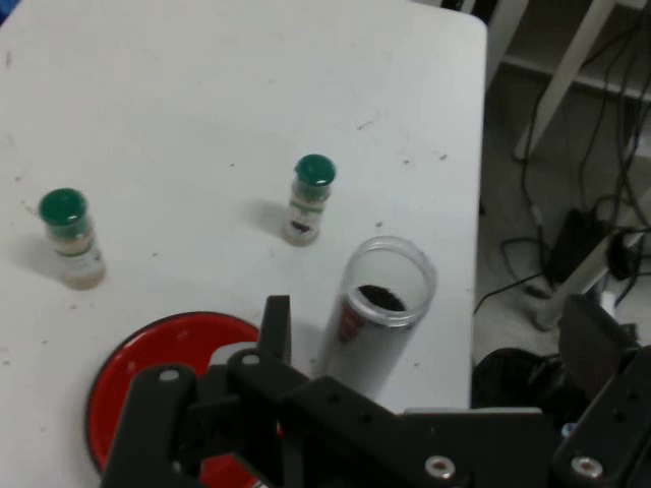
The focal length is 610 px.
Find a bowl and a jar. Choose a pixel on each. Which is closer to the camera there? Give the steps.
Bowl: at (153, 355), depth ≈ 49.9 cm
Jar: at (380, 304), depth ≈ 42.1 cm
Compare the depths: 42.1 < 49.9
Closer to the camera: jar
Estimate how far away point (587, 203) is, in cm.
144.2
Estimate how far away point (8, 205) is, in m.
0.608
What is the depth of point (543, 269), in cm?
131.5
